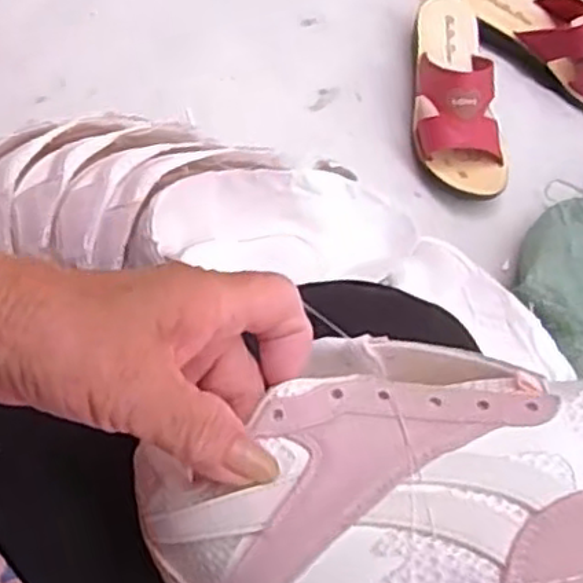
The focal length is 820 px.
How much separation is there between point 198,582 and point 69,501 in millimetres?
98

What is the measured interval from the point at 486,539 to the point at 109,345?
128 millimetres

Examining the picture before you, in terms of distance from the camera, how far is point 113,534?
359mm

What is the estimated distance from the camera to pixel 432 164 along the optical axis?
838mm

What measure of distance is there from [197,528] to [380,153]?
0.627 m

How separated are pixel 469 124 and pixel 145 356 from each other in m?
0.617

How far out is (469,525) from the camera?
0.874 feet

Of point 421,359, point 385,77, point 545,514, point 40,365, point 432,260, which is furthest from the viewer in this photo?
point 385,77

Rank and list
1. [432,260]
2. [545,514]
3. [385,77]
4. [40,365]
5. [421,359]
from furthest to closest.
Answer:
[385,77]
[432,260]
[421,359]
[545,514]
[40,365]

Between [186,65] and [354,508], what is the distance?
69.5 cm

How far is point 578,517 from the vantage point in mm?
271

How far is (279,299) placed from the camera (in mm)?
297

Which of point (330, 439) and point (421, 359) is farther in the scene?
point (421, 359)

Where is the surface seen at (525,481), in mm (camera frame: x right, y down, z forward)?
(73, 59, 276)

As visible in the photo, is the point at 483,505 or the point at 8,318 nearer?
the point at 8,318

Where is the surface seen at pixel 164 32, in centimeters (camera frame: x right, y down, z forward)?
(-14.1, -28.8, 88.1)

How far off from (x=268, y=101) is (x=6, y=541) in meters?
0.615

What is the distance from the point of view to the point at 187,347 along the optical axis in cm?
27.2

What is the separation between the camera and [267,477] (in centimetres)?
27.5

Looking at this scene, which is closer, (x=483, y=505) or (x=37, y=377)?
(x=37, y=377)

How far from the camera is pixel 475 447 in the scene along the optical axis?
283mm

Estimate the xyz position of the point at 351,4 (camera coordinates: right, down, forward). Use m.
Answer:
(0.066, -0.317, 0.894)

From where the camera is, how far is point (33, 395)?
0.249 meters
